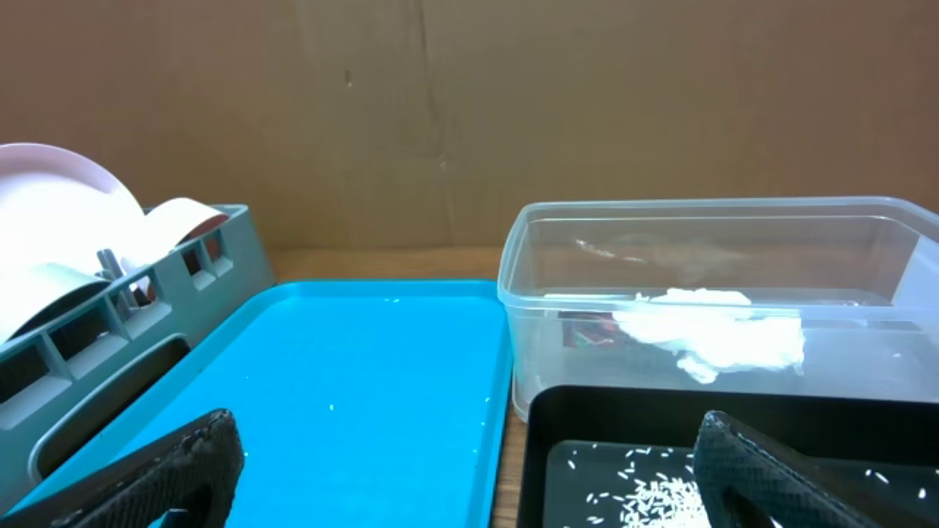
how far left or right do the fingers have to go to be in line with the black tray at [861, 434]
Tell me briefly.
Just about 234 mm right.
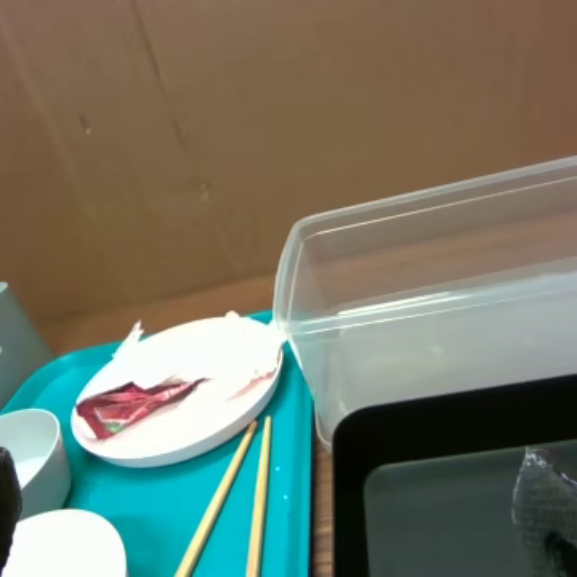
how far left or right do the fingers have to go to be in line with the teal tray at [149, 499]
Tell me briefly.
Just about 79 mm left.
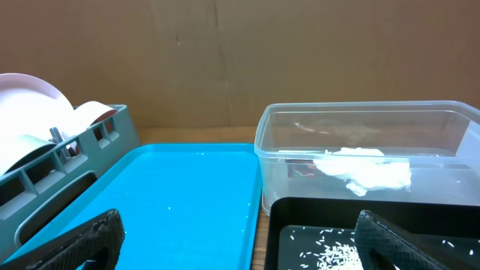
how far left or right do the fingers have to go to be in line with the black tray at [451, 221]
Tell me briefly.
Just about 244 mm right.
